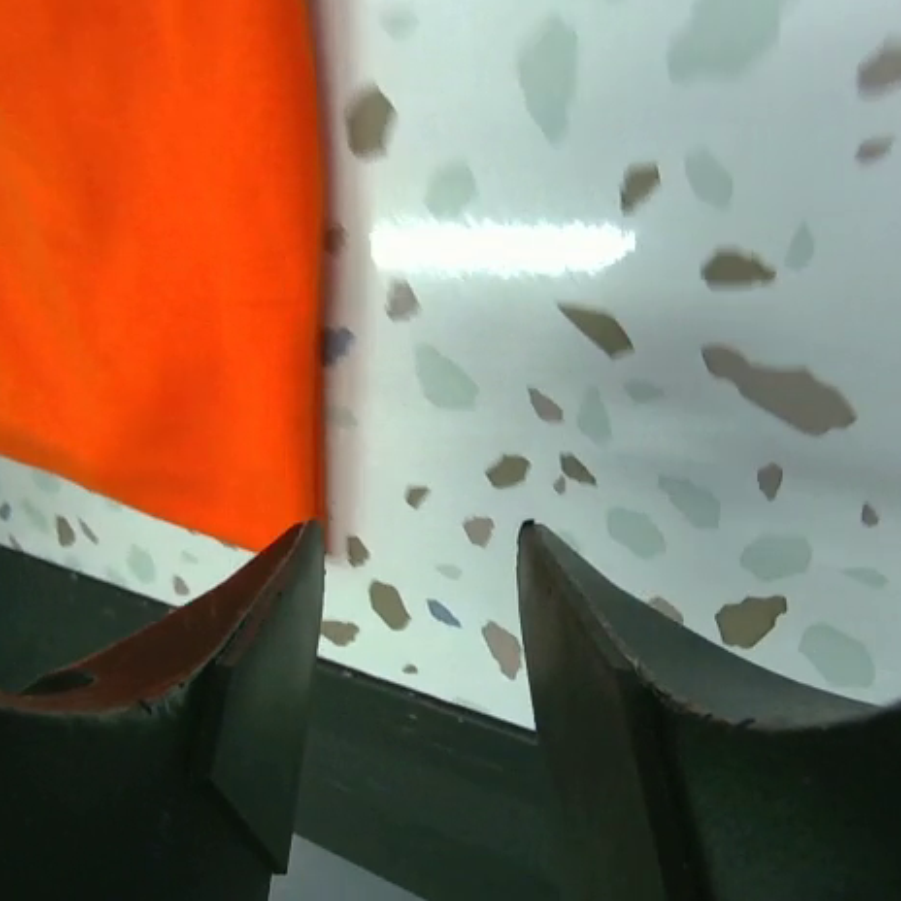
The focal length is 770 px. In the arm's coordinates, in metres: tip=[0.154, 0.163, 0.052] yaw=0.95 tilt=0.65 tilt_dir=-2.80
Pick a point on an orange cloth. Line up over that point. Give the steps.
Orange cloth: pixel (70, 158)
Spot straight below the gripper: (534, 428)
Gap right in the image ≈ -0.136 m
Gap up in the image ≈ 0.055 m
Image right, in the arm's axes = (cos(yaw), sin(yaw)) = (cos(0.95), sin(0.95)) = (0.582, 0.813)
Image up, in the arm's axes = (-sin(yaw), cos(yaw)) = (-0.813, 0.582)
Move = gap right × image right + gap up × image up = -0.136 × (0.582, 0.813) + 0.055 × (-0.813, 0.582) = (-0.124, -0.079) m
New position = tip + move = (0.154, 0.163) + (-0.124, -0.079) = (0.030, 0.084) m
Distance to move = √((-0.124)² + (-0.079)²) = 0.147 m
Lined up to begin with (within 0.02 m)? 0.147 ≥ 0.02, so no
